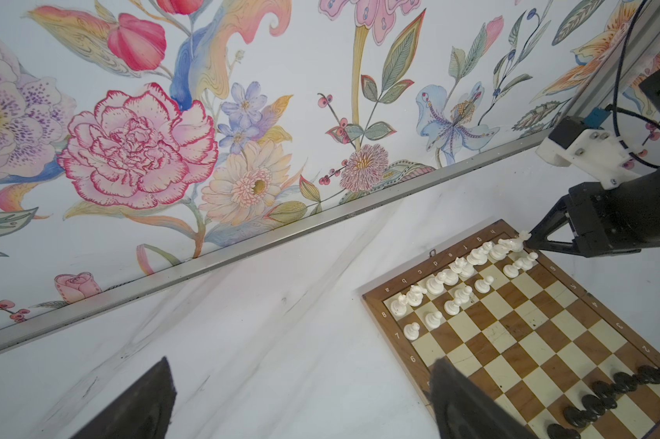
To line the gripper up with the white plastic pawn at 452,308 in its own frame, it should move 7.0 inches right and 5.1 inches down.
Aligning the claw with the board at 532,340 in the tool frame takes 10.0 inches right and 5.6 inches down.
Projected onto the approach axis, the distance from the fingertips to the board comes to 5.4 inches.
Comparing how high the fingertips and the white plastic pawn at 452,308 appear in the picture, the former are lower.
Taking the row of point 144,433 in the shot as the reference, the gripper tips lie above it.
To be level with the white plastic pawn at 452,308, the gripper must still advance 6.7 inches.
